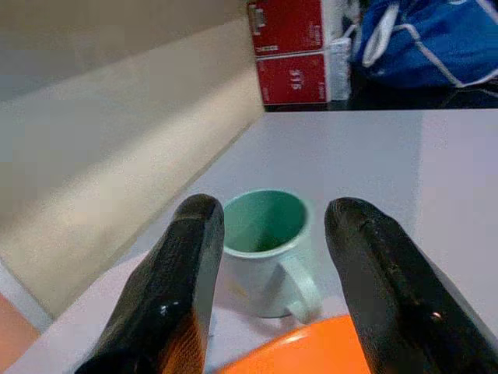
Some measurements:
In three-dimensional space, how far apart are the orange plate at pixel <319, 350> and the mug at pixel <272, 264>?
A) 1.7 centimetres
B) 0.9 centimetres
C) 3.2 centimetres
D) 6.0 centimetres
D)
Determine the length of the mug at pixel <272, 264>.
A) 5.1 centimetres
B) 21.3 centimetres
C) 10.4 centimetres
C)
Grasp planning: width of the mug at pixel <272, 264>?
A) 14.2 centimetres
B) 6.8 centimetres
B)
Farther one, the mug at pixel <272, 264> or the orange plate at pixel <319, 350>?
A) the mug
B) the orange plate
A)
